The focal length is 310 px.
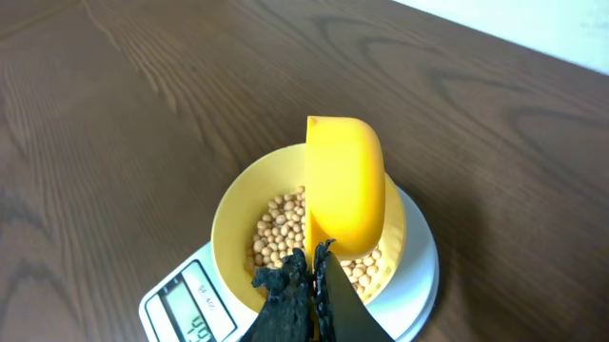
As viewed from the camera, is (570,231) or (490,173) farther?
(490,173)

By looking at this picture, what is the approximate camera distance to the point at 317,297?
0.072 metres

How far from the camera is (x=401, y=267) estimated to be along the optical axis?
0.204 metres

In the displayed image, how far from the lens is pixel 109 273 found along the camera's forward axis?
0.285m

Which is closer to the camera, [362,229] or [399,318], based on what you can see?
[362,229]

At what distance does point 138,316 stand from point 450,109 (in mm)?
356

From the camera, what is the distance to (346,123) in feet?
0.401

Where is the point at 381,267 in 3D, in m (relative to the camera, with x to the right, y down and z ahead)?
(0.050, 0.062, 0.195)

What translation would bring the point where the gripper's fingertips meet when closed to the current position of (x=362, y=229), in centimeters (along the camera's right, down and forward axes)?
(2.2, -1.3, 1.6)

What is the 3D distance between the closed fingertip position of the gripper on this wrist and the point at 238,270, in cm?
11.6

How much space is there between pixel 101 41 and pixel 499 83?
62.8 cm

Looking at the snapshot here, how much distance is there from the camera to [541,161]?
0.274 m

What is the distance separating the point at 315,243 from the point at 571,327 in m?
0.215

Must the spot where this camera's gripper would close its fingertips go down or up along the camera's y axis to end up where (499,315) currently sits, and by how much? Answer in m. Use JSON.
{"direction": "down", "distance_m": 0.068}

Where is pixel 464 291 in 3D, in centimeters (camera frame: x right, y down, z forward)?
(12.1, 9.0, 22.6)

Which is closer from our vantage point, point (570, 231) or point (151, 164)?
point (570, 231)

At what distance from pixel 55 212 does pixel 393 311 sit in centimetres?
36.3

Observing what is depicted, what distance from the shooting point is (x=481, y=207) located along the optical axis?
0.260 meters

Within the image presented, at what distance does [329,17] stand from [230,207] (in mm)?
371

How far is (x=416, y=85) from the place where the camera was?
0.354m

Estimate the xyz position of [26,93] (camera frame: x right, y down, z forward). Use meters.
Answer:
(-0.442, -0.122, 0.491)

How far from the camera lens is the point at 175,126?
0.383 meters

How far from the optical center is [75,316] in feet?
0.873

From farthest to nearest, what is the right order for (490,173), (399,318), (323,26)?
(323,26) → (490,173) → (399,318)

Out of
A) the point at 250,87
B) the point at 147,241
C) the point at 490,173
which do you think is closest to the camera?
the point at 490,173

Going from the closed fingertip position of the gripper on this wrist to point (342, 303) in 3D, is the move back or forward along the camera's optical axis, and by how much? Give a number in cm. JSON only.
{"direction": "back", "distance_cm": 3.0}

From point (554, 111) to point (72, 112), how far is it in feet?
1.948
